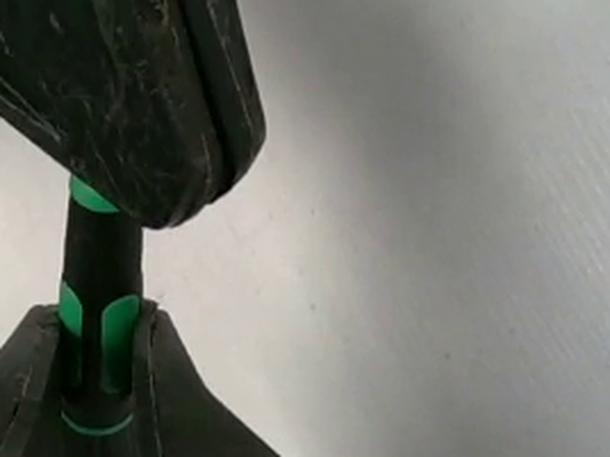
| far object the spot at (x=271, y=53) vs the spot at (x=144, y=305) | The spot at (x=271, y=53). |
| depth separation the spot at (x=155, y=323) to the spot at (x=333, y=121) | 20.0cm. |
| the spot at (x=212, y=276) z distance from camera | 35.7cm. |
| straight-line distance the spot at (x=333, y=121) to the spot at (x=353, y=239) | 4.4cm. |
| camera range to the spot at (x=190, y=251) | 36.2cm. |
